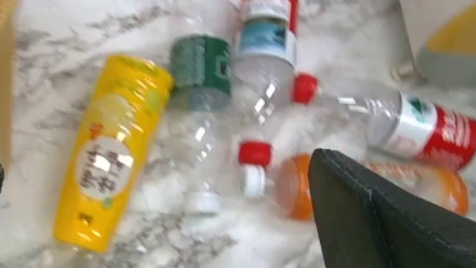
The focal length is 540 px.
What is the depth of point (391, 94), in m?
0.552
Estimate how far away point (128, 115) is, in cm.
46.9
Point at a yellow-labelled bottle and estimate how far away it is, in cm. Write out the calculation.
Pixel: (125, 110)
Opposite edges: (68, 168), (130, 190)
Size in the image = √((130 - 68)² + (190 - 168)²) = 66 px
Actual size ≈ 5.6 cm
Depth = focal length · actual size / size in the image = 540 · 5.6 / 66 = 45.8 cm
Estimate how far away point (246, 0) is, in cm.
57.3
